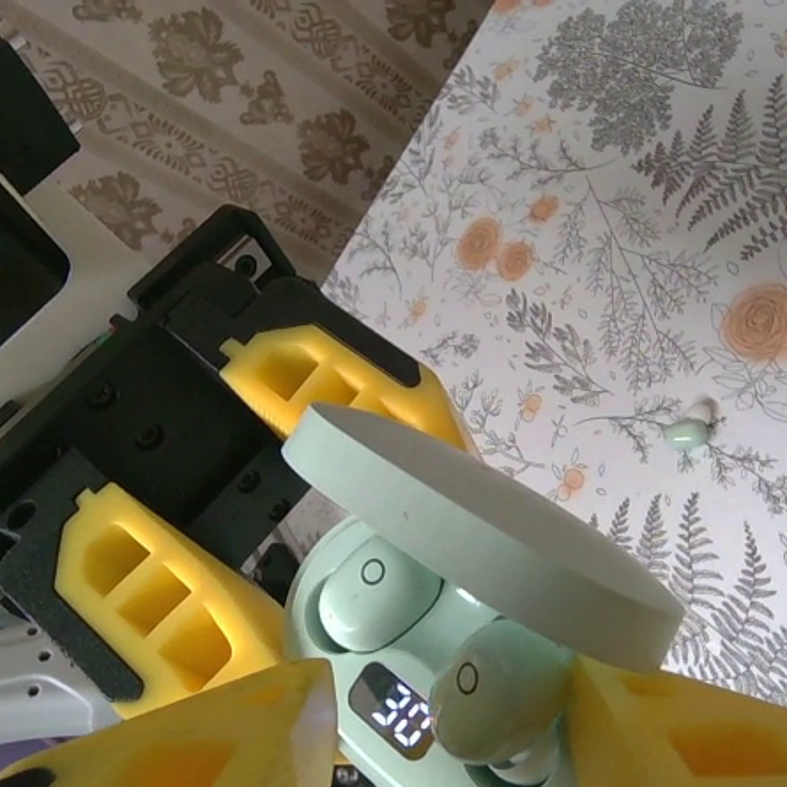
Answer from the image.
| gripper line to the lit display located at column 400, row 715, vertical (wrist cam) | 0.011 metres down |
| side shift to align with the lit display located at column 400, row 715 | 0.008 metres to the left |
